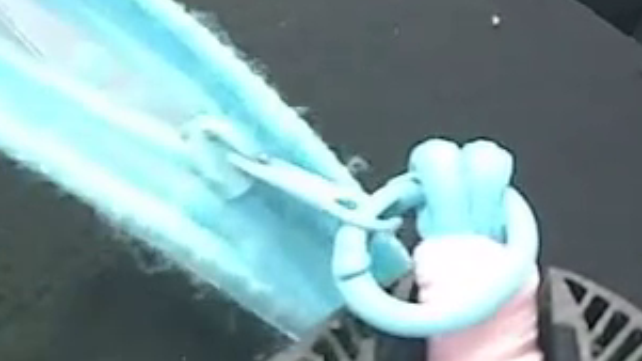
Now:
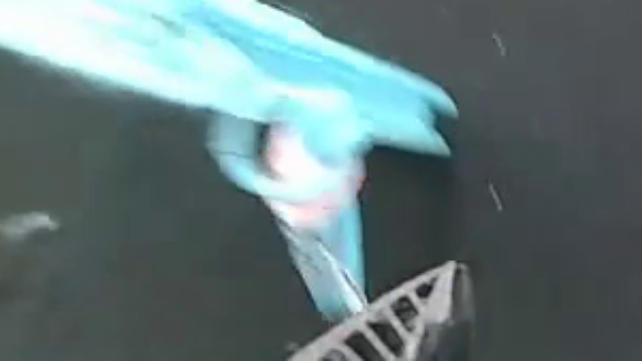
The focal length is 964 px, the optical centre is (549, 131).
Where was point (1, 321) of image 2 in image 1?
out of view
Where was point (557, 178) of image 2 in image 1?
out of view
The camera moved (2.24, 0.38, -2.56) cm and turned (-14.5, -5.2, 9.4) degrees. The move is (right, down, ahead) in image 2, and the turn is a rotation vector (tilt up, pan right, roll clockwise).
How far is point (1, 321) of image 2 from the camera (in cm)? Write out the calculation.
Same point in image 1: out of view, so can't triangulate
Depth by eye ≈ 32.0 cm
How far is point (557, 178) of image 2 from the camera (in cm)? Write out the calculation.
Same point in image 1: out of view, so can't triangulate
Depth by eye ≈ 36.4 cm
